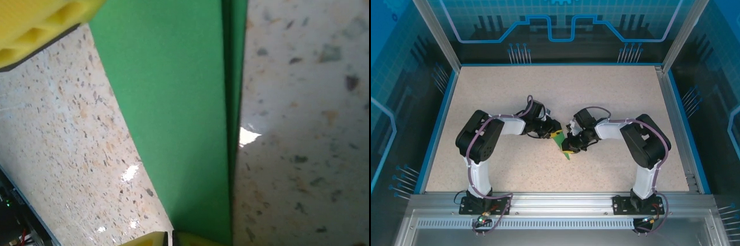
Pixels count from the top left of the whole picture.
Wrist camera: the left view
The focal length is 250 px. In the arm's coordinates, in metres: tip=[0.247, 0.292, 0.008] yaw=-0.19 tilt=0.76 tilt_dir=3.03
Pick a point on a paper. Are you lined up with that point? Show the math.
Paper: at (173, 112)
Where the gripper would land, going straight down: (178, 238)
Error right in the picture ≈ 0.002 m
Error up in the picture ≈ 0.052 m
Picture right, in the arm's axes = (cos(yaw), sin(yaw)) = (cos(-0.19), sin(-0.19)) = (0.982, -0.189)
Picture up, in the arm's axes = (-sin(yaw), cos(yaw)) = (0.189, 0.982)
Move = error right × picture right + error up × picture up = 0.002 × (0.982, -0.189) + 0.052 × (0.189, 0.982) = (0.012, 0.051) m
New position = tip + move = (0.247, 0.292) + (0.012, 0.051) = (0.259, 0.343) m
Length of the move = √(0.012² + 0.051²) = 0.052 m
Lined up (within 0.02 m)? 0.052 ≥ 0.02, so no
